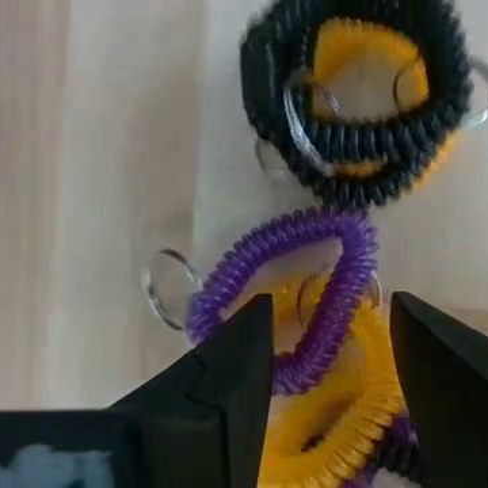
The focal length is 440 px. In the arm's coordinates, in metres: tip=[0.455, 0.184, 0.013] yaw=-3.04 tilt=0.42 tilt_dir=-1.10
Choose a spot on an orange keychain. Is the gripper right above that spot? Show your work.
Orange keychain: at (334, 399)
Where the gripper would land: (341, 317)
Error right in the picture: about -0.002 m
Error up in the picture: about -0.022 m
Picture right, in the arm's axes = (cos(yaw), sin(yaw)) = (cos(-3.04), sin(-3.04)) = (-0.995, -0.101)
Picture up, in the arm's axes = (-sin(yaw), cos(yaw)) = (0.101, -0.995)
Move = error right * picture right + error up * picture up = -0.002 * (-0.995, -0.101) + (-0.022) * (0.101, -0.995) = (0.000, 0.022) m
Goal = tip + move = (0.455, 0.184) + (0.000, 0.022) = (0.455, 0.206) m
Length of the move = sqrt(0.000^2 + 0.022^2) = 0.022 m
Lined up (within 0.02 m)? 0.022 >= 0.02, so no
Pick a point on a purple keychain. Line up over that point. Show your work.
Purple keychain: at (301, 293)
Where the gripper would land: (341, 317)
Error right in the picture: about -0.012 m
Error up in the picture: about 0.005 m
Picture right, in the arm's axes = (cos(yaw), sin(yaw)) = (cos(-3.04), sin(-3.04)) = (-0.995, -0.101)
Picture up, in the arm's axes = (-sin(yaw), cos(yaw)) = (0.101, -0.995)
Move = error right * picture right + error up * picture up = -0.012 * (-0.995, -0.101) + 0.005 * (0.101, -0.995) = (0.012, -0.004) m
Goal = tip + move = (0.455, 0.184) + (0.012, -0.004) = (0.467, 0.180) m
Length of the move = sqrt(0.012^2 + (-0.004)^2) = 0.013 m
Lined up before moving (within 0.02 m)? 0.013 < 0.02, so yes
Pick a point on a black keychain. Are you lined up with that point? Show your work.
Black keychain: at (362, 129)
Where the gripper would land: (341, 317)
Error right in the picture: about 0.005 m
Error up in the picture: about 0.043 m
Picture right, in the arm's axes = (cos(yaw), sin(yaw)) = (cos(-3.04), sin(-3.04)) = (-0.995, -0.101)
Picture up, in the arm's axes = (-sin(yaw), cos(yaw)) = (0.101, -0.995)
Move = error right * picture right + error up * picture up = 0.005 * (-0.995, -0.101) + 0.043 * (0.101, -0.995) = (-0.001, -0.043) m
Goal = tip + move = (0.455, 0.184) + (-0.001, -0.043) = (0.454, 0.141) m
Length of the move = sqrt((-0.001)^2 + (-0.043)^2) = 0.043 m
Lined up (within 0.02 m)? 0.043 >= 0.02, so no
